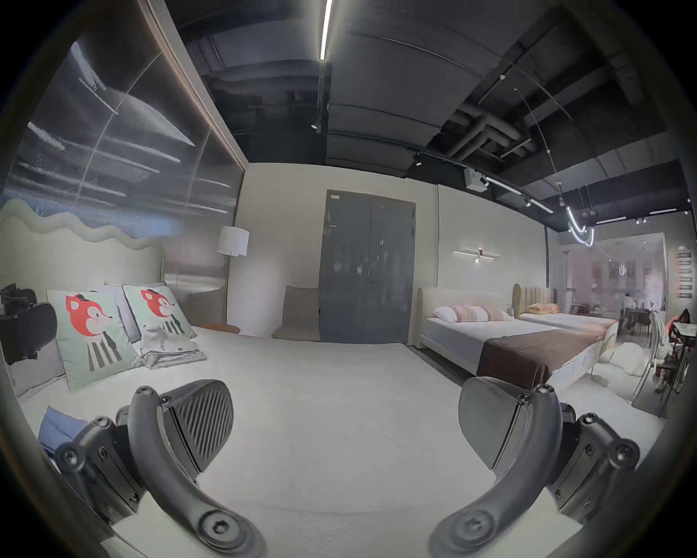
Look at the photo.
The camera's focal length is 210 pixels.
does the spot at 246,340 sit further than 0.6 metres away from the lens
Yes.
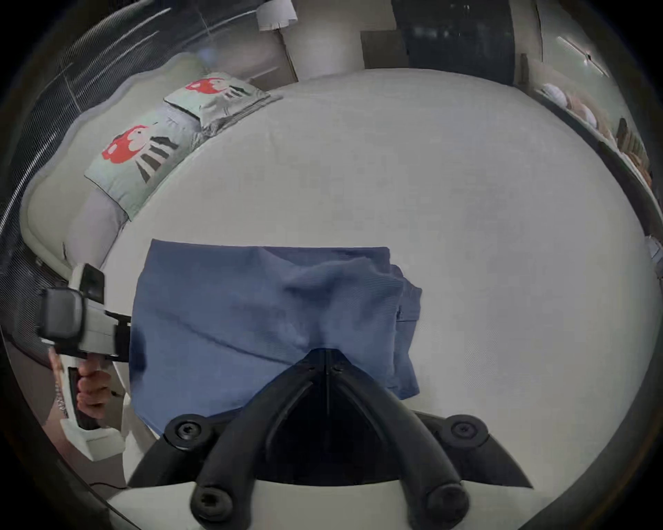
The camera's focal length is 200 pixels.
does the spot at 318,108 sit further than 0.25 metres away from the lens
Yes.
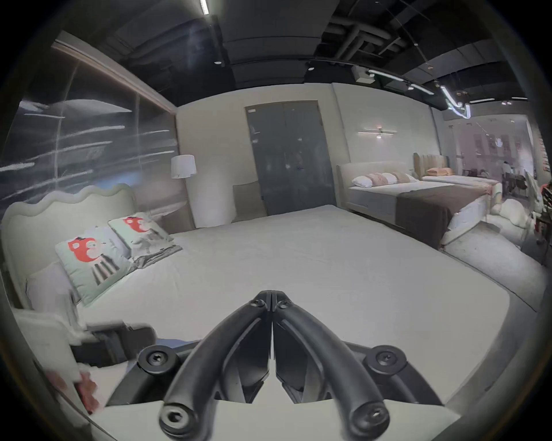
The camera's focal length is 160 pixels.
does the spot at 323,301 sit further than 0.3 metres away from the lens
Yes.
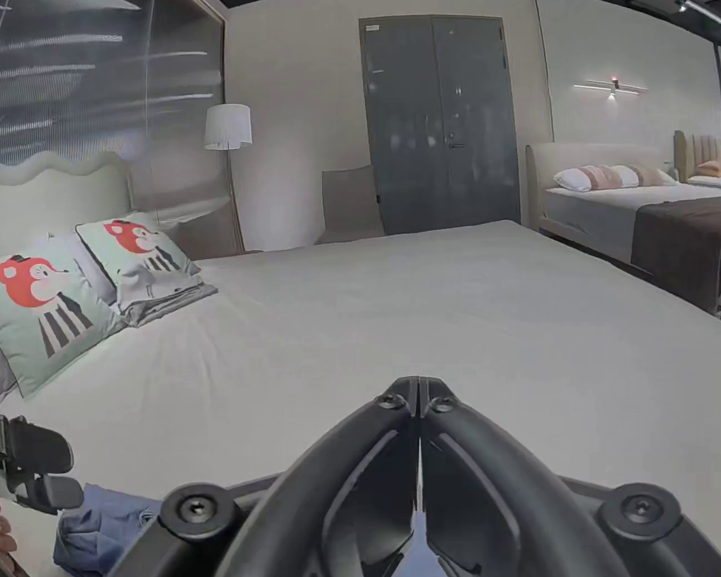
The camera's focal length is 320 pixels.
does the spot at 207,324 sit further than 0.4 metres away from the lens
Yes.
